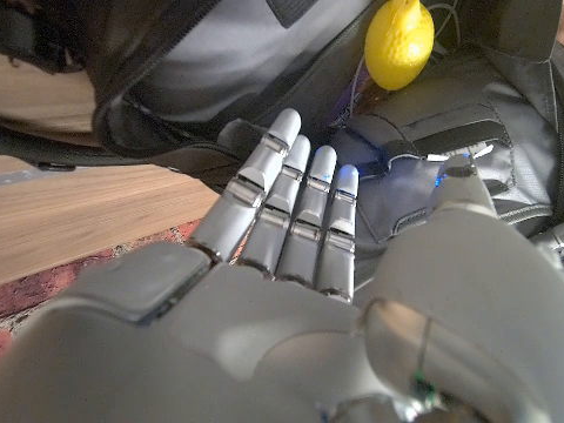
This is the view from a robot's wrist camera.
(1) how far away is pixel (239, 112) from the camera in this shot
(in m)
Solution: Depth: 0.252 metres.
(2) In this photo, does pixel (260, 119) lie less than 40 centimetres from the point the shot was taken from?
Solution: Yes.
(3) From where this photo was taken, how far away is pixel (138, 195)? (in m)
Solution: Pixel (138, 195) sits about 0.433 metres away.
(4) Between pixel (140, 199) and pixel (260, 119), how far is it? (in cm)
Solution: Roughly 27.0 centimetres.
